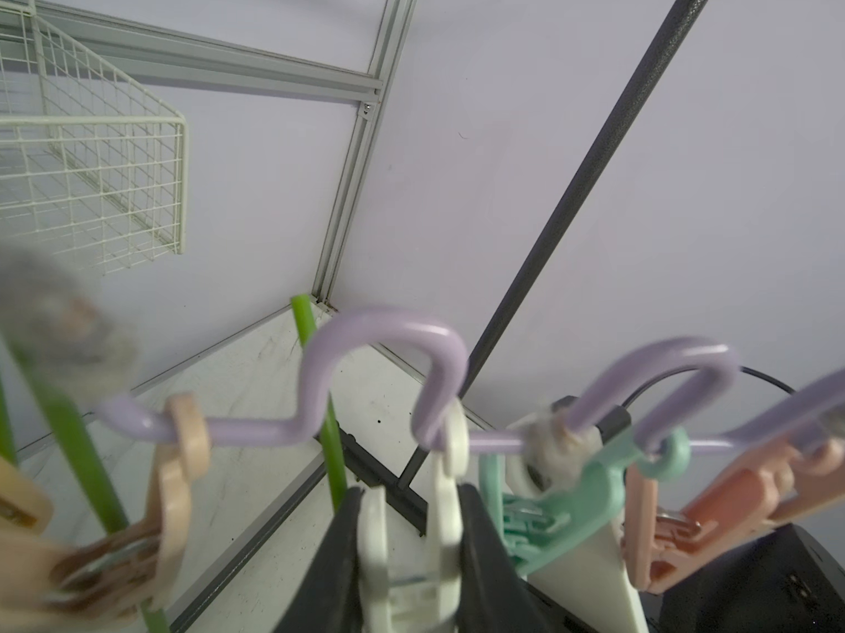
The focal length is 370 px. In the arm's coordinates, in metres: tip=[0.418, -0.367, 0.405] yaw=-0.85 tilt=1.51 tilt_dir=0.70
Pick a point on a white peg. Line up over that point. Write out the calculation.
White peg: pixel (445, 473)
Spot straight below the gripper: (413, 506)
Error right in the picture ≈ 0.002 m
Error up in the picture ≈ -0.001 m
Picture right, in the arm's axes = (cos(yaw), sin(yaw)) = (cos(-0.85), sin(-0.85)) = (0.660, -0.751)
Picture up, in the arm's axes = (-sin(yaw), cos(yaw)) = (0.751, 0.660)
Move = error right × picture right + error up × picture up = 0.002 × (0.660, -0.751) + (-0.001) × (0.751, 0.660) = (0.001, -0.002) m
Goal = tip + move = (0.418, -0.367) + (0.001, -0.002) = (0.419, -0.369) m
Length of the move = √(0.001² + (-0.002)²) = 0.002 m
Lined up before moving (within 0.02 m)? 0.002 < 0.02, so yes
